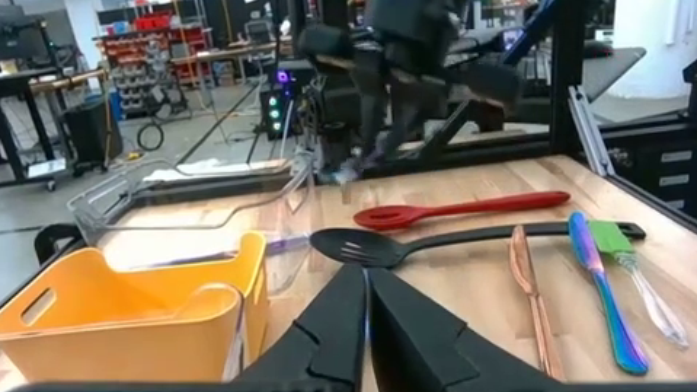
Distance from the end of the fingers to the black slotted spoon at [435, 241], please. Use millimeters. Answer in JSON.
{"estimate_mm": 402}
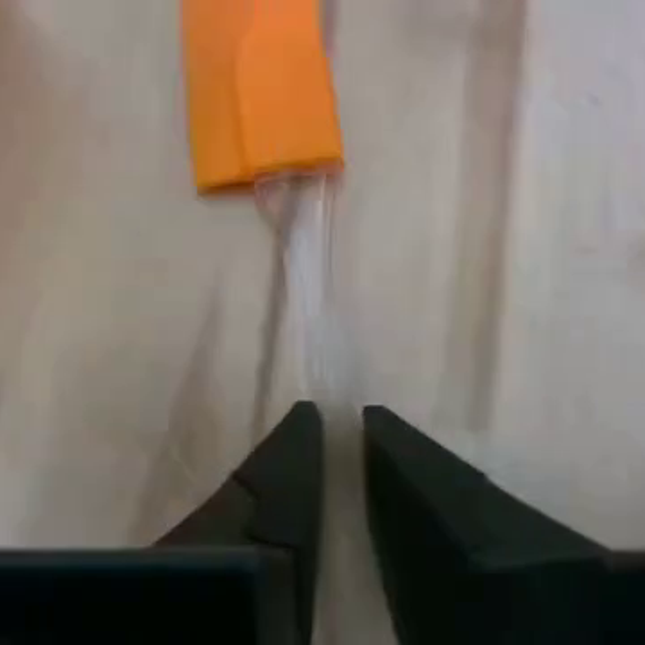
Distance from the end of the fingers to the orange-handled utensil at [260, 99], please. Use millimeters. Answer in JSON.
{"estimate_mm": 67}
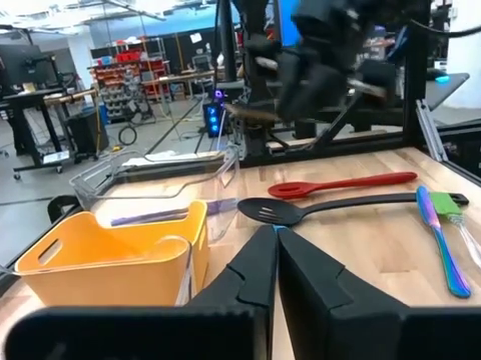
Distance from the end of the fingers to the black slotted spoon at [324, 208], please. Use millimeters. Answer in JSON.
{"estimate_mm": 400}
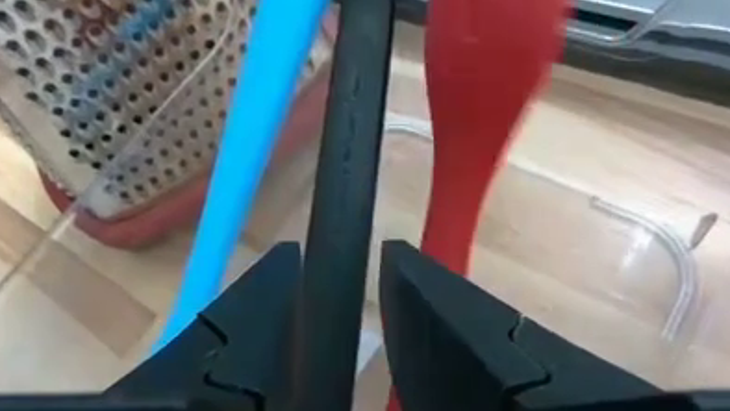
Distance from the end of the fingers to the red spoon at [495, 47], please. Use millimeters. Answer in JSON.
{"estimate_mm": 83}
